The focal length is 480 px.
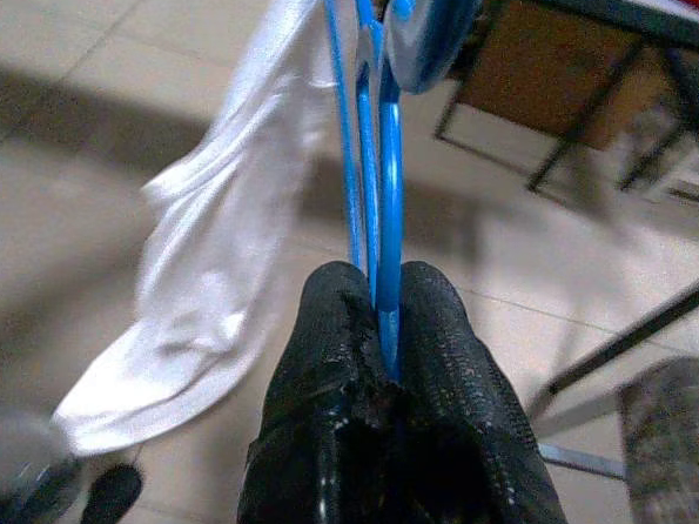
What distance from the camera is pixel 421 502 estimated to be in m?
0.062

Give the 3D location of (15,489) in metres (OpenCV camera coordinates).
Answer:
(-0.260, 0.177, 0.370)

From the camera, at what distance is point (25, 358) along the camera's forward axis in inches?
31.02

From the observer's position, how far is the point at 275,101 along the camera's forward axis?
291 millimetres

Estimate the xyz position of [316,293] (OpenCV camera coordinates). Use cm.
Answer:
(-0.5, 0.5, 7.7)

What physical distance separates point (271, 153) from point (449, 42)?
279mm

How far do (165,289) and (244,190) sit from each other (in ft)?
0.379

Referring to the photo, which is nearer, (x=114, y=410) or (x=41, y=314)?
(x=114, y=410)

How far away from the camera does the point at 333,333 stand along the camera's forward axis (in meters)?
0.067

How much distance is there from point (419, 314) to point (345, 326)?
13mm

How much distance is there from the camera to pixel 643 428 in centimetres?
59.8

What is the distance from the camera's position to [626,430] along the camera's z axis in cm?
63.1

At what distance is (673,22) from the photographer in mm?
359

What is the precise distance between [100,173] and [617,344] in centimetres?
104.1

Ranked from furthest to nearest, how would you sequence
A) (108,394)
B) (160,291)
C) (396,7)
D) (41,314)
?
(41,314)
(108,394)
(160,291)
(396,7)

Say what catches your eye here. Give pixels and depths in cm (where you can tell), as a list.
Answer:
- garment [217, 266]: 37.6 cm
- blue hanger [374, 172]

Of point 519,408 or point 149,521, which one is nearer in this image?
point 519,408

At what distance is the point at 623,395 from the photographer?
657 millimetres
